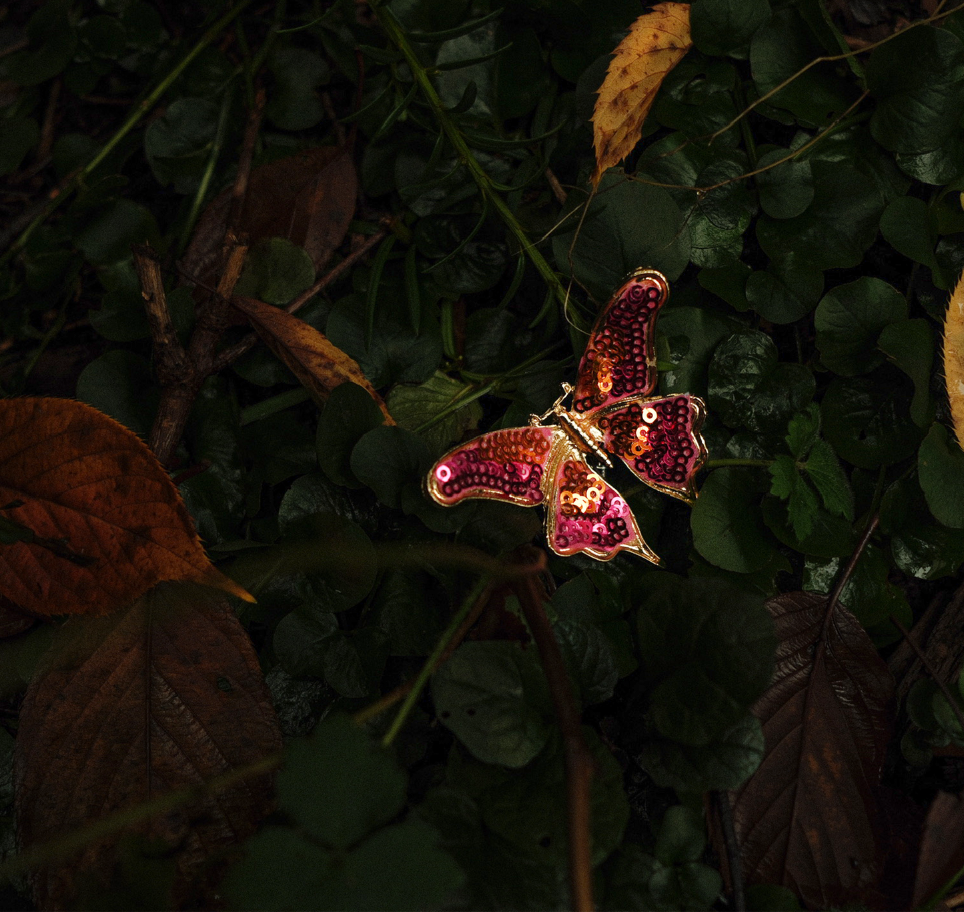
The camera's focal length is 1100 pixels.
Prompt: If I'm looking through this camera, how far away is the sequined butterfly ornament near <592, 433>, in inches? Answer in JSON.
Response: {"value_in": 9.4}

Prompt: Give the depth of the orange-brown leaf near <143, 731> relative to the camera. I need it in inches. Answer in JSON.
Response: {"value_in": 9.2}

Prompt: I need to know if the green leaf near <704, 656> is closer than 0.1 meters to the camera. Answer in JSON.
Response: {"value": false}

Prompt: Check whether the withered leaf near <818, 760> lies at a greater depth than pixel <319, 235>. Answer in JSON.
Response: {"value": false}

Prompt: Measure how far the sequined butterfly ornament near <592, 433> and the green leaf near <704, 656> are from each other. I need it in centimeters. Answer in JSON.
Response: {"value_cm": 5.4}

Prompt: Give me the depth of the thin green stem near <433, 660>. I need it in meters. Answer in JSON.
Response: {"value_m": 0.221}

